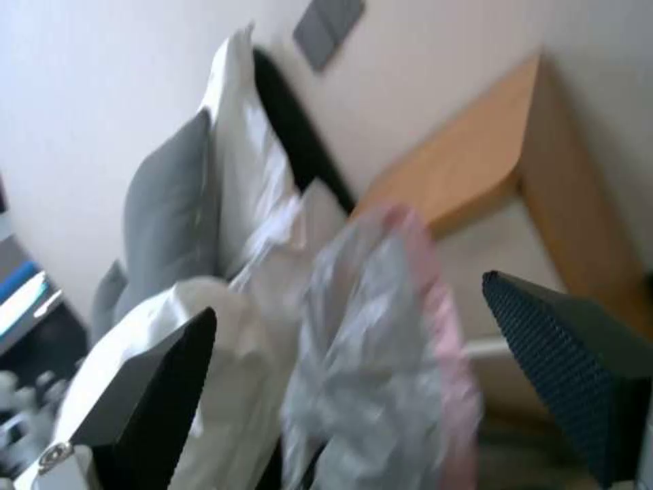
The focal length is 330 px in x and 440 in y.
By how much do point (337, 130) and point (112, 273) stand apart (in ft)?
3.183

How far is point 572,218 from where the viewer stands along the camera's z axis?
423 mm

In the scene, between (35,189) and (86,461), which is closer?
(86,461)

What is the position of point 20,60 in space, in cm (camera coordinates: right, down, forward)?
(-145.6, -67.9, 155.7)

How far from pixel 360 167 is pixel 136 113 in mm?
934

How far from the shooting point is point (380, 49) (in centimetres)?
69.4

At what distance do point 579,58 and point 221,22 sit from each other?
79.2cm

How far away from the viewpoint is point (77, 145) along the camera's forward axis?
1.685m

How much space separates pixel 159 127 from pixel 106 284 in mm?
483

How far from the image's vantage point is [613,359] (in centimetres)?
7.3

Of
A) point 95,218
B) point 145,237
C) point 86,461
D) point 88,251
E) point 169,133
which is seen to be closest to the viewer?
point 86,461

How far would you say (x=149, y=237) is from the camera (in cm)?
68.9

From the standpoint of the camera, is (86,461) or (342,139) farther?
(342,139)

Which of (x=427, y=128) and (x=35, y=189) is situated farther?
(x=35, y=189)

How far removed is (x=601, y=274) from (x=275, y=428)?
0.519m

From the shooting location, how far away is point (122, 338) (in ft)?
1.461

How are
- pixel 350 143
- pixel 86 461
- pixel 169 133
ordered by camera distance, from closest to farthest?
pixel 86 461, pixel 350 143, pixel 169 133

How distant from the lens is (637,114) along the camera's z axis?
53.1cm

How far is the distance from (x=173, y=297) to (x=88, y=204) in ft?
6.737

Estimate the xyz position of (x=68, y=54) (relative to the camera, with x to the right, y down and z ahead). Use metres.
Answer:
(-1.037, -0.591, 1.311)

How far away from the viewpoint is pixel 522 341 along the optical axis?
0.343 ft

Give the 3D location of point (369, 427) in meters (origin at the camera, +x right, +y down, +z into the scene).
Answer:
(0.028, 0.089, 0.224)

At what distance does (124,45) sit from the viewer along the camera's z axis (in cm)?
110.0
